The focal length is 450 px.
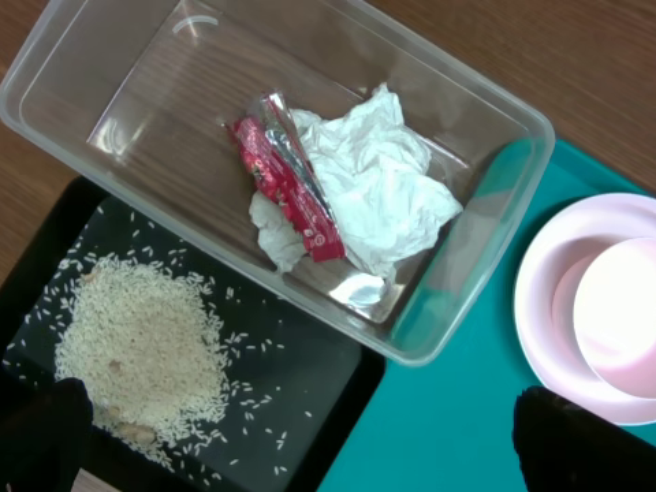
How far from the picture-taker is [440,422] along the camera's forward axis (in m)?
0.370

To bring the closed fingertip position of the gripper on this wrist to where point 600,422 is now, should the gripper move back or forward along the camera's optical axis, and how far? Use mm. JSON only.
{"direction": "back", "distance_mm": 18}

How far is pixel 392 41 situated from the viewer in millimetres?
299

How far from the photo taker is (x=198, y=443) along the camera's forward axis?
347 mm

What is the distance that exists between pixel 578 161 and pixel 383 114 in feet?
0.590

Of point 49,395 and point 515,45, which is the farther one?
point 515,45

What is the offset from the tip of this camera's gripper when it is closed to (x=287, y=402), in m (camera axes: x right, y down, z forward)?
(-0.027, 0.093, 0.262)

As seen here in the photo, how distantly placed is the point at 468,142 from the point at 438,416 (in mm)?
227

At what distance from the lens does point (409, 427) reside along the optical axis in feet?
1.203

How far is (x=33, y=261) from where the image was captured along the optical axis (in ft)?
1.083

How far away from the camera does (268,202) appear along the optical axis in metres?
0.350

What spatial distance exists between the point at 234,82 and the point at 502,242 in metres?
0.250

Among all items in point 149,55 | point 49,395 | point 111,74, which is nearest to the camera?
point 49,395

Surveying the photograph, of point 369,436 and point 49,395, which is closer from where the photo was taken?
point 49,395

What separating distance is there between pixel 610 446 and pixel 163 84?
38.5cm

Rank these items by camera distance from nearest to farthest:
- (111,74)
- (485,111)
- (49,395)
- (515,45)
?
1. (49,395)
2. (485,111)
3. (111,74)
4. (515,45)

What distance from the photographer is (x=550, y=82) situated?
0.407 metres

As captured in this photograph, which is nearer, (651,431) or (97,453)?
(97,453)

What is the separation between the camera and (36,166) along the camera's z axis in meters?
0.349

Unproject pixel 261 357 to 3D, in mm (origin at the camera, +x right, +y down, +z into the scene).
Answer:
(-54, 90, 357)

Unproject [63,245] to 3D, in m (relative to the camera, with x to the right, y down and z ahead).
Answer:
(-0.211, -0.001, 0.342)

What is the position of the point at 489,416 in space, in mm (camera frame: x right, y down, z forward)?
(134, 142, 375)

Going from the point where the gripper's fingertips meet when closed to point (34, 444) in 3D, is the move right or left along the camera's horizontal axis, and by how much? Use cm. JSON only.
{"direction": "left", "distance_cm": 4.5}

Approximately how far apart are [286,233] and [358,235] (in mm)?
56

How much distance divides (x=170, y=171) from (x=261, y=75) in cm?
11.3

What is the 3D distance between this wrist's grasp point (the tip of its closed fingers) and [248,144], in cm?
26.0

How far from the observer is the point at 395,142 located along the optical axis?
1.148 ft
